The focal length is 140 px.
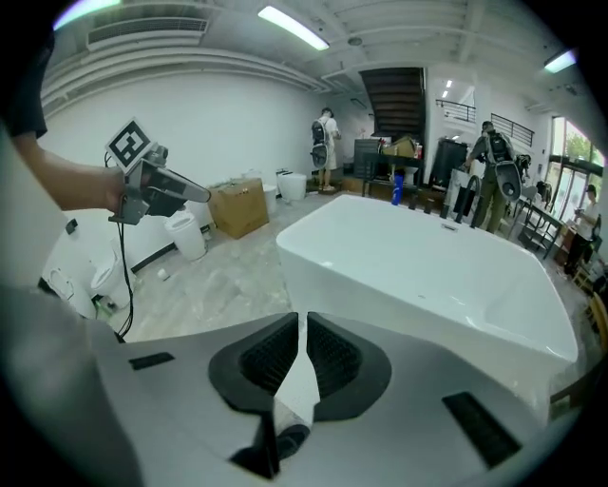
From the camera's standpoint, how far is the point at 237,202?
167.3 cm

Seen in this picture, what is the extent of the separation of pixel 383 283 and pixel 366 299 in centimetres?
7.5

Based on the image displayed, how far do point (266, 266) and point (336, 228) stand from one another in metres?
0.894

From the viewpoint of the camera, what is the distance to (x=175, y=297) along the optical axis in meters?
1.041

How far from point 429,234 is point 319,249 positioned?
22.38 inches

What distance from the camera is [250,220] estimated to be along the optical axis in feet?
6.251

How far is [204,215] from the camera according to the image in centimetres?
208.0

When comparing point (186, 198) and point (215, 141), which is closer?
point (186, 198)

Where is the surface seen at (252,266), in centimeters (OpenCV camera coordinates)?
(-48.6, 24.1, 135.2)

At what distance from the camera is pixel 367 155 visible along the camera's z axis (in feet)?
7.293

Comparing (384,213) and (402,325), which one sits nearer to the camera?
(402,325)

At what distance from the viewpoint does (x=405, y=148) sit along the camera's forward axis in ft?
6.779

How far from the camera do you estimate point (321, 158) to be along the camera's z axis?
260.8 cm

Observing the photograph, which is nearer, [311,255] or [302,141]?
[311,255]

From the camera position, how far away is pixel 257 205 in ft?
6.333

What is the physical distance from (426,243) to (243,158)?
2.818 metres

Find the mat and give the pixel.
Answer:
(298, 390)

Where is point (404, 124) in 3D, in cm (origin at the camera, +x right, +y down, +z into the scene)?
(295.7, -341.3, 291.4)
